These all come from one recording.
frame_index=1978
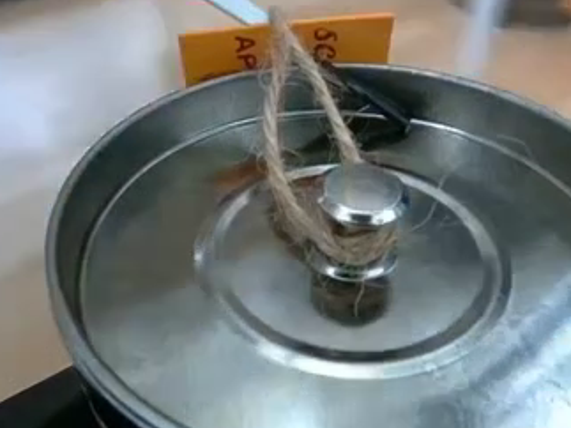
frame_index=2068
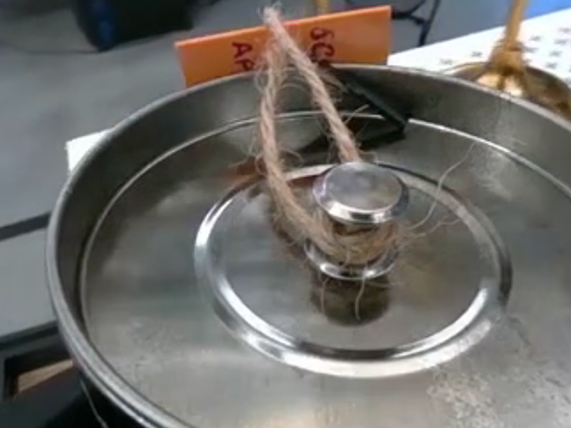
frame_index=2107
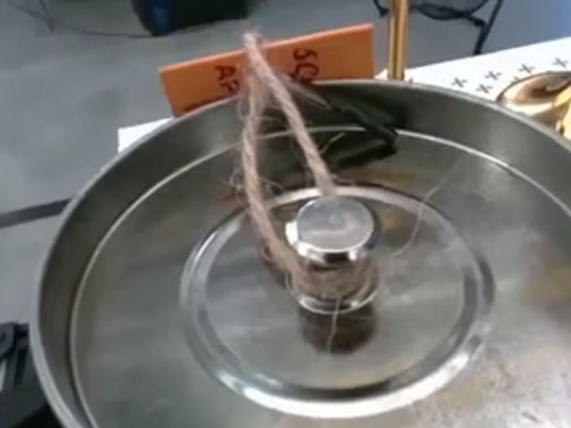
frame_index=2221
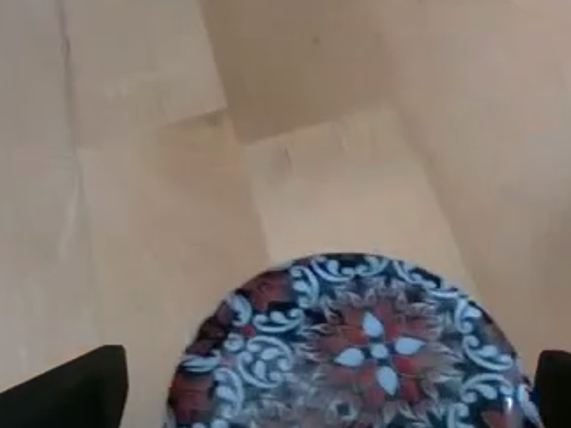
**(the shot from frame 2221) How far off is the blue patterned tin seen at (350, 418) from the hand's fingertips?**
around 2.1 cm

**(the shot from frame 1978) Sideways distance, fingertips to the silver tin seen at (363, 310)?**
0.3 cm to the right

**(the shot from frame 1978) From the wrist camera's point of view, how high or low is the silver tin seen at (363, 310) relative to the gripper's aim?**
2.0 cm up

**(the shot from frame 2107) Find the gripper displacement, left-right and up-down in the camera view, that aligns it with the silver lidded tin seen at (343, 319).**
0.1 cm to the right; 1.7 cm up

